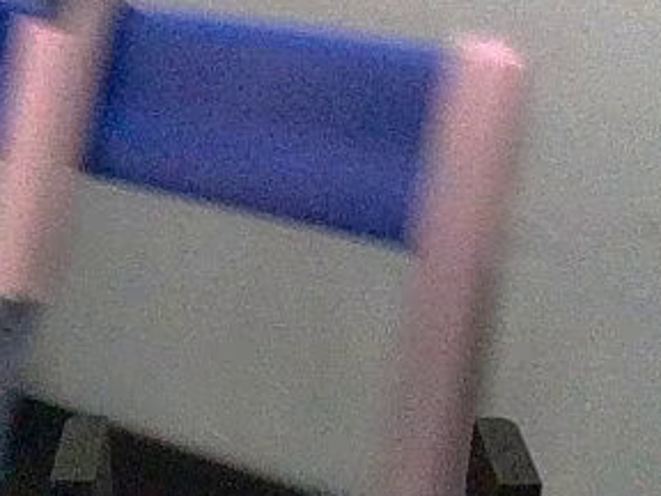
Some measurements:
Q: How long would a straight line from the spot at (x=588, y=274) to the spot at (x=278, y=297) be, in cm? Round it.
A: Going straight from the spot at (x=588, y=274) to the spot at (x=278, y=297) covers 16cm.
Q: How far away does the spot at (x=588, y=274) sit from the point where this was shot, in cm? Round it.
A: The depth of the spot at (x=588, y=274) is 42cm.
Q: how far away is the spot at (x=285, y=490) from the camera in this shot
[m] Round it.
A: Measured from the camera, the spot at (x=285, y=490) is 0.51m away.
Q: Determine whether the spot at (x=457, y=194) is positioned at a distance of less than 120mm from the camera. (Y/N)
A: N
